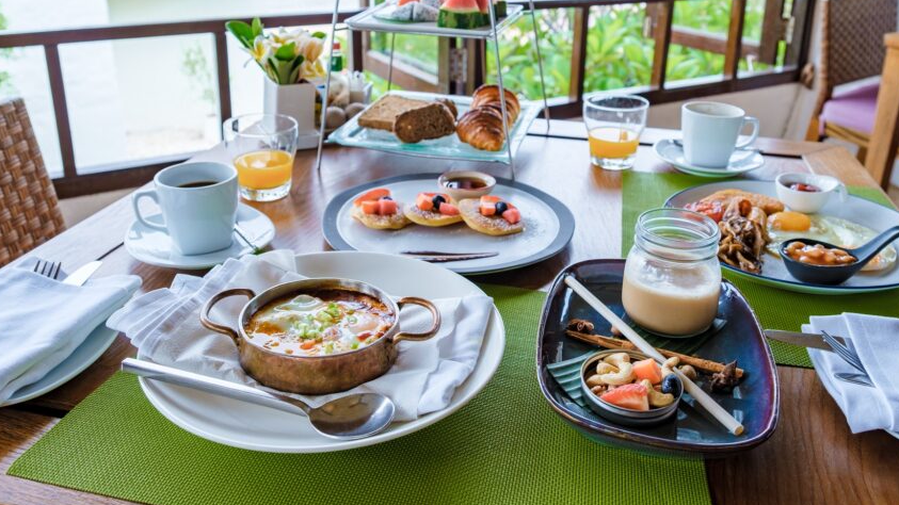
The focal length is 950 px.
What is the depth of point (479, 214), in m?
1.01
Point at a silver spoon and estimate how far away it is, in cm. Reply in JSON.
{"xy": [321, 417], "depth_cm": 66.3}
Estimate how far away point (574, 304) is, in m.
0.82
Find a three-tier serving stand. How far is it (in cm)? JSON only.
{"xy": [431, 28], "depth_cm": 120.4}
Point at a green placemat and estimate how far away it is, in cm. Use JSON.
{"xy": [806, 305], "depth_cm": 87.5}
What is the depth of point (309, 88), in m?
1.32
